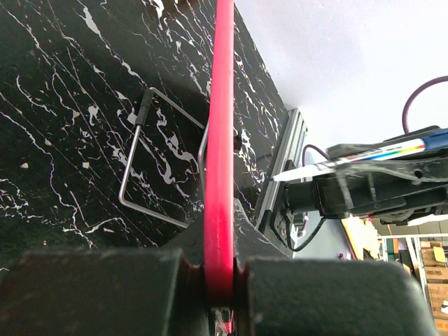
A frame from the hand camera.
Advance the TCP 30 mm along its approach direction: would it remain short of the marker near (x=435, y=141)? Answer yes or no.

Yes

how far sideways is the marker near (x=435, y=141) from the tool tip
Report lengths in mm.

170 mm right

